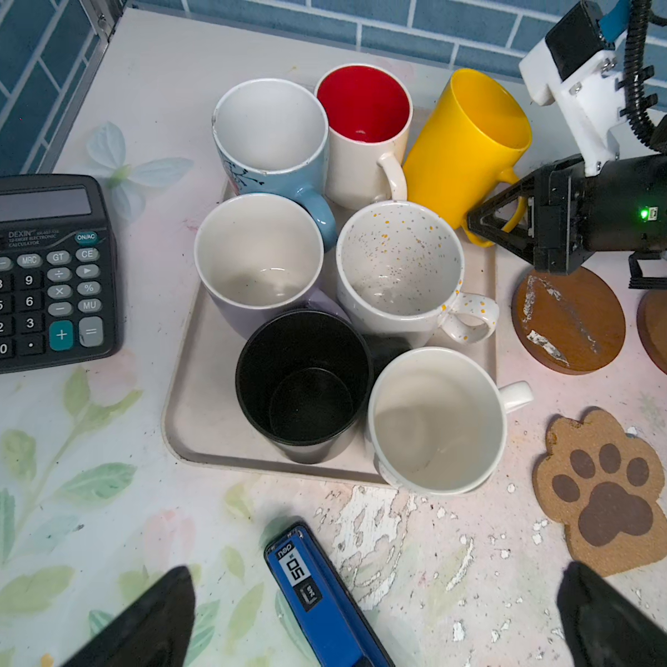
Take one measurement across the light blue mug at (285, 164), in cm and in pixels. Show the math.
Real size: about 7.2 cm
Edges: (225, 169), (327, 162)
Apparent size = sqrt((327 - 225)^2 + (169 - 162)^2) = 102 px
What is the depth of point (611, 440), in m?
0.33
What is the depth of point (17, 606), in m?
0.26
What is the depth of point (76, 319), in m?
0.30
